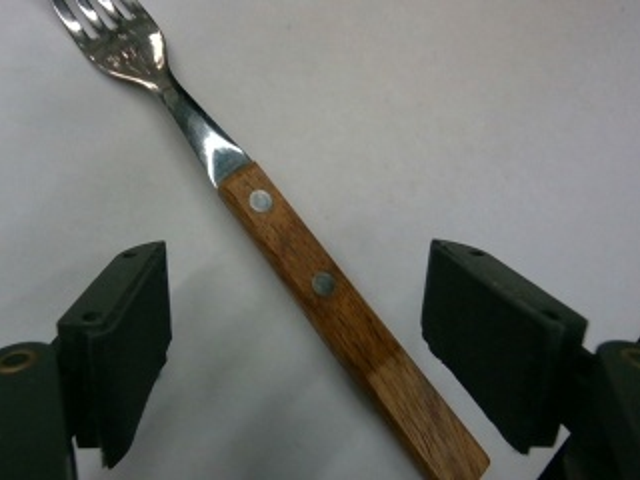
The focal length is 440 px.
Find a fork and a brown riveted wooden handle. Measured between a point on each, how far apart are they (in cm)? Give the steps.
Fork: pixel (123, 45), depth: about 13.0 cm
Brown riveted wooden handle: pixel (429, 429), depth: about 10.5 cm
Offset across the image: about 13.3 cm
Depth offset = 13.0 - 10.5 = 2.5 cm
Distance = sqrt(offset across the image^2 + depth offset^2) = sqrt(13.3^2 + 2.5^2) = 13.5 cm
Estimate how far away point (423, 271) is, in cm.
12.6
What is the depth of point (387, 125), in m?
0.14
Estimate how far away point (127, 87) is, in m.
0.13
